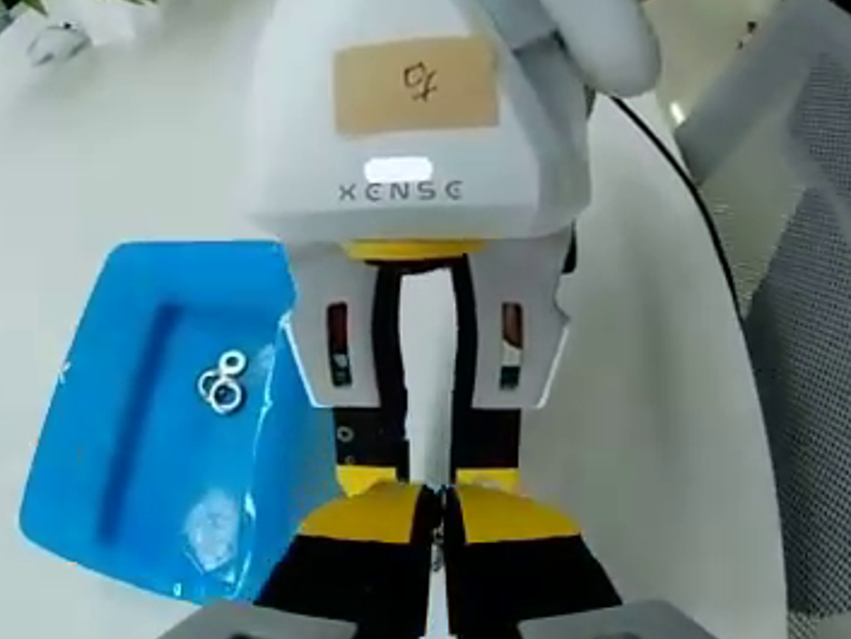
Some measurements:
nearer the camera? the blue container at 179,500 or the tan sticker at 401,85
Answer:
Weighing the blue container at 179,500 against the tan sticker at 401,85 for camera distance, the nearer is the tan sticker.
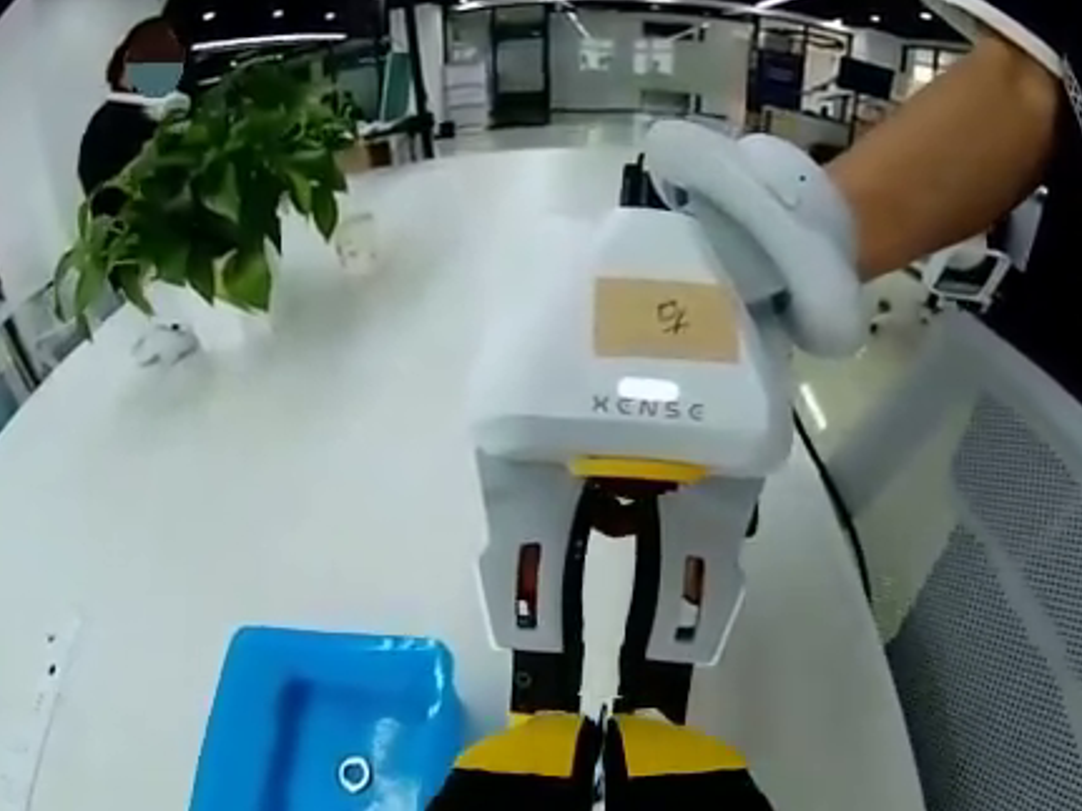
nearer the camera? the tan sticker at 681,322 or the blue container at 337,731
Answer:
Weighing the tan sticker at 681,322 against the blue container at 337,731 for camera distance, the nearer is the tan sticker.
